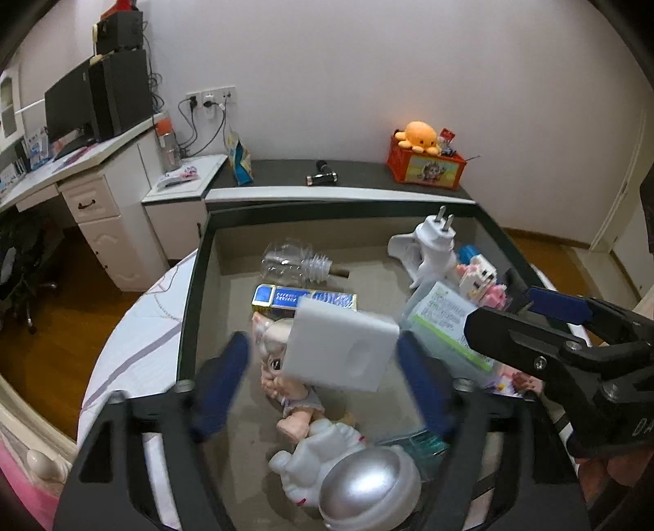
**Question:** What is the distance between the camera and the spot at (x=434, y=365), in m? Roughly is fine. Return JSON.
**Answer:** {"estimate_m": 0.08}

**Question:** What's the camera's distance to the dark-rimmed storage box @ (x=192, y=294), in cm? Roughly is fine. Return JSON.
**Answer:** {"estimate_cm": 14}

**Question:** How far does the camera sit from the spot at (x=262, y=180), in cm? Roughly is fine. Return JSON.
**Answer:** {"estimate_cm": 97}

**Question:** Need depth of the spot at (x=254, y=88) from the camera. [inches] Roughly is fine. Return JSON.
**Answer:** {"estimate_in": 34}

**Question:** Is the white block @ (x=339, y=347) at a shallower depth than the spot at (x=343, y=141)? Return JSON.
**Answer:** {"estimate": true}

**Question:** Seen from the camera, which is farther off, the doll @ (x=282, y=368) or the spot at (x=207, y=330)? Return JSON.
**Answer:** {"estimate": "spot at (x=207, y=330)"}

